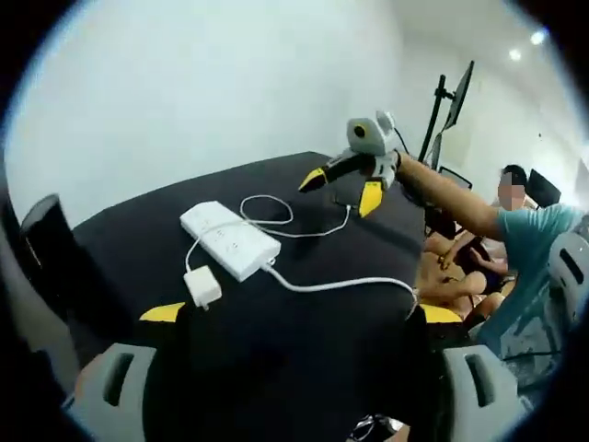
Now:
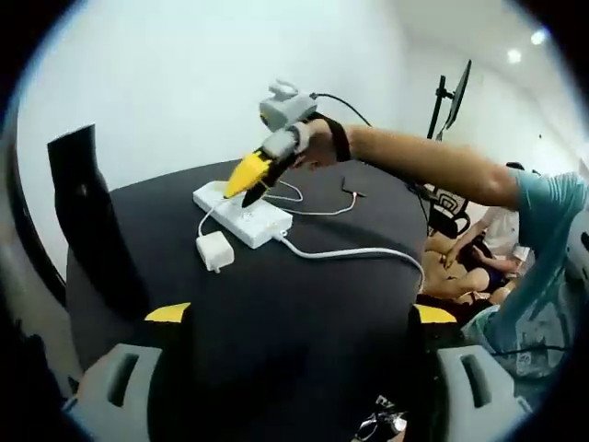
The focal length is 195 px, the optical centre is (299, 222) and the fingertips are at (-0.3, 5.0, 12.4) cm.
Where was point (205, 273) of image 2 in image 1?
[193, 308]
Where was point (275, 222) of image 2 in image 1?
[263, 252]
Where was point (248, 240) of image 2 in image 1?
[236, 274]
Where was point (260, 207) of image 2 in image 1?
[248, 236]
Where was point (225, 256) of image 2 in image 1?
[212, 293]
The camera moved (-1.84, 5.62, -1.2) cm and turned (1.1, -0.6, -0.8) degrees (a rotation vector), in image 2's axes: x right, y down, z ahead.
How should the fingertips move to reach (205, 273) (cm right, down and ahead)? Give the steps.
In image 1: (193, 308)
Lens distortion: too large to triangulate
Depth ≈ 24.2 cm
Right of the camera ≈ -13.0 cm
Down from the camera ≈ 7.2 cm
Offset = (right, down, depth) − fingertips = (-13.0, 7.2, 24.2) − (-0.3, 5.0, 12.4) = (-12.7, 2.2, 11.8) cm
Between the fingers? no
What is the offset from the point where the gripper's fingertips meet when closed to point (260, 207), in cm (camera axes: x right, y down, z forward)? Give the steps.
In image 1: (248, 236)
Lens distortion: small
Without the rotation = (248, 236) rotated by (-1.1, 0.6, 0.8) degrees = (250, 239)
Shift in y = 239 − 207 = 32 px
Pixels from centre = 239 − 222 = 17 px
Depth = (focal length × move down − pixels from centre × move ahead) ÷ shift = (195 × 5.62 − 17 × (-1.2)) ÷ 32 = (1095.9 − (-20.4)) ÷ 32 = 1116.3 ÷ 32 = 34.9 cm
Right of the camera = (x − centre x) × depth ÷ focal length = (260 − 299) × 34.9 ÷ 195 = -7.0 cm
Down from the camera = (y − centre y) × depth ÷ focal length = (207 − 222) × 34.9 ÷ 195 = -2.7 cm
Offset = (right, down, depth) − fingertips = (-7.0, -2.7, 34.9) − (-0.3, 5.0, 12.4) = (-6.7, -7.7, 22.5) cm
Between the fingers? no
